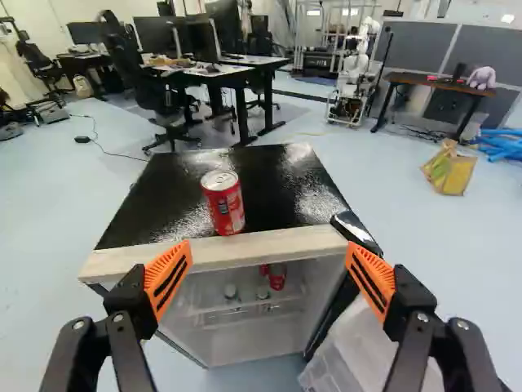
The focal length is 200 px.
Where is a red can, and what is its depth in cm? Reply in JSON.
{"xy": [220, 184], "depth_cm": 28.5}
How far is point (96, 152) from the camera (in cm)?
228.2
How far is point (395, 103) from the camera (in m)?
2.852
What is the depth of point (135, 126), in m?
2.866
